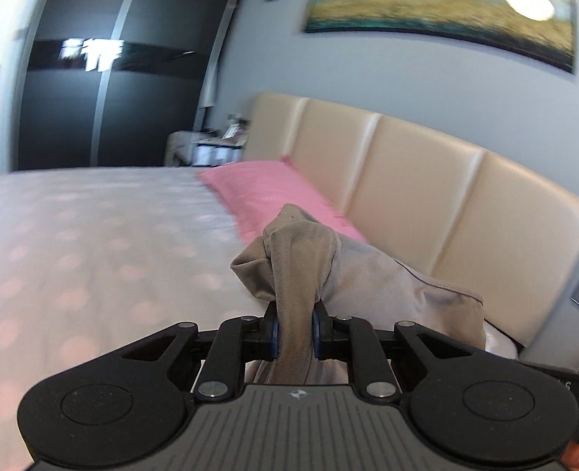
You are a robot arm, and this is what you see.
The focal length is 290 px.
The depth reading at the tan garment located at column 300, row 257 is 15.7 centimetres.
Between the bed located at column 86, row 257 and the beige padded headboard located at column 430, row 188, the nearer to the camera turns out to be the bed.
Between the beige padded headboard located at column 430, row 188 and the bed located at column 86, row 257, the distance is 113.7 centimetres.
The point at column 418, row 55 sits 96.0 centimetres from the camera.
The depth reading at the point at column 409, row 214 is 103.9 centimetres.
